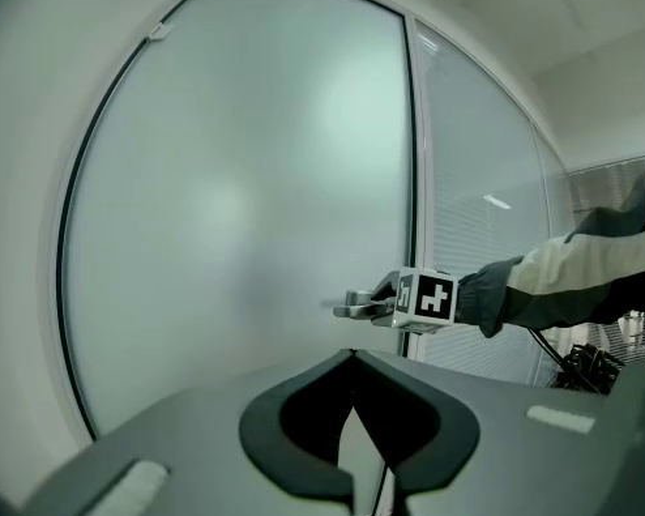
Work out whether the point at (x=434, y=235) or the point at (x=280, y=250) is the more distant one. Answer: point at (x=434, y=235)
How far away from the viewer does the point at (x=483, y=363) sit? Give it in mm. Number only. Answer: 584
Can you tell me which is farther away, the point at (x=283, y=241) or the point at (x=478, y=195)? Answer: point at (x=478, y=195)
